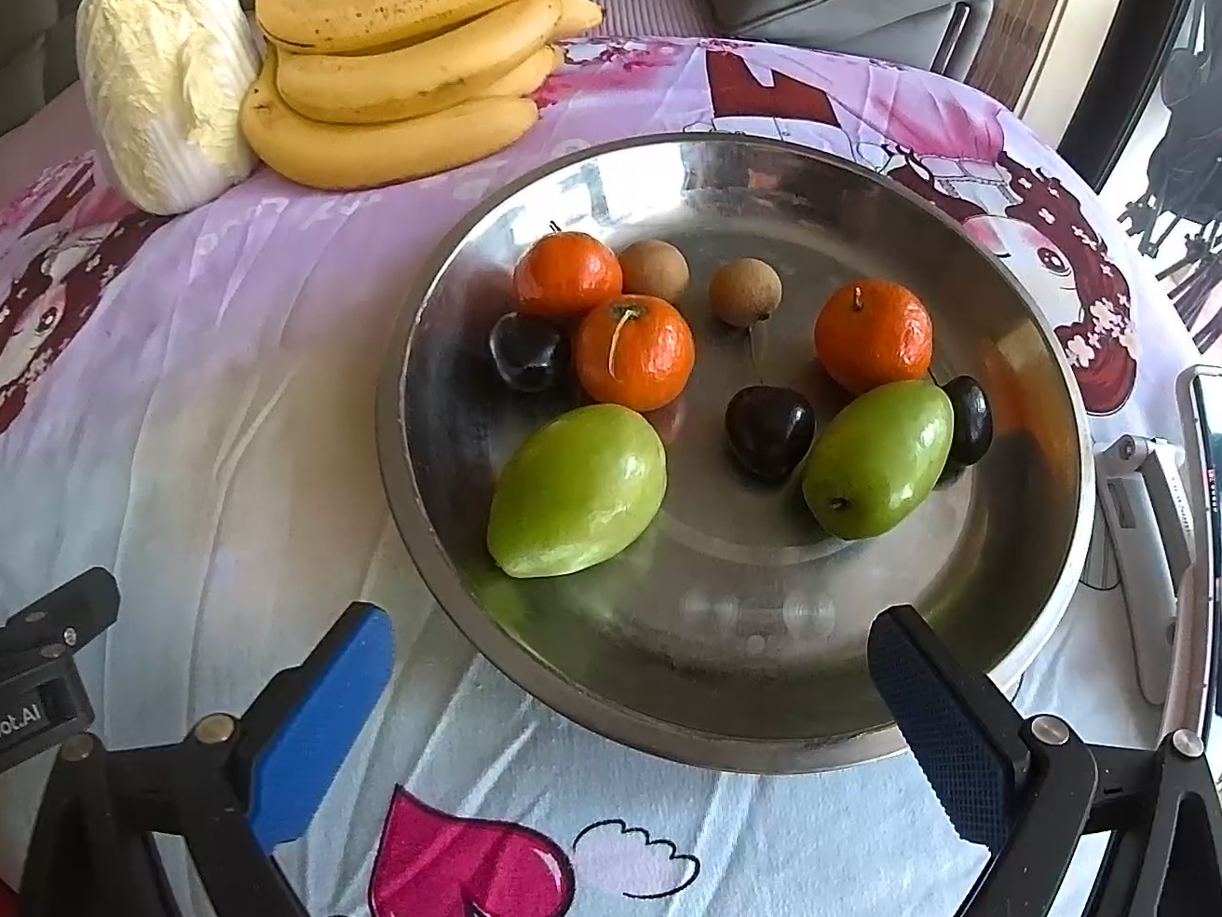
Q: Is it false that the steel bowl @ (711, 646) is smaller than the small brown round fruit @ (742, 288) in real life?
A: yes
Q: Which is safer from a crop that removes the bottom part of the photo, the small brown round fruit @ (742, 288) or the green fruit @ (577, 495)?
A: the small brown round fruit
Q: With only a small cloth at hand, which would be harder to cover completely, the steel bowl @ (711, 646) or the green fruit @ (577, 495)?
A: the steel bowl
